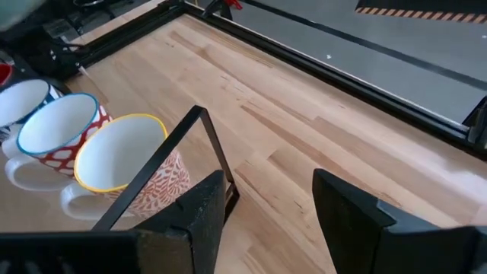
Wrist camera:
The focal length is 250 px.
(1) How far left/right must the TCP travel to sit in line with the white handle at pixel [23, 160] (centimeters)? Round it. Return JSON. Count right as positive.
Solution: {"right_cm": -24}
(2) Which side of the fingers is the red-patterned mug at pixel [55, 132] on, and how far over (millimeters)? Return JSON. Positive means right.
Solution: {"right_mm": -214}
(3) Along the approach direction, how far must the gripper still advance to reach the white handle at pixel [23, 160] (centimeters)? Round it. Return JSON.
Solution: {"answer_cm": 13}
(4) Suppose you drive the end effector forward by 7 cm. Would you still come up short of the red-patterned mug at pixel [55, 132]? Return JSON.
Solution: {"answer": true}
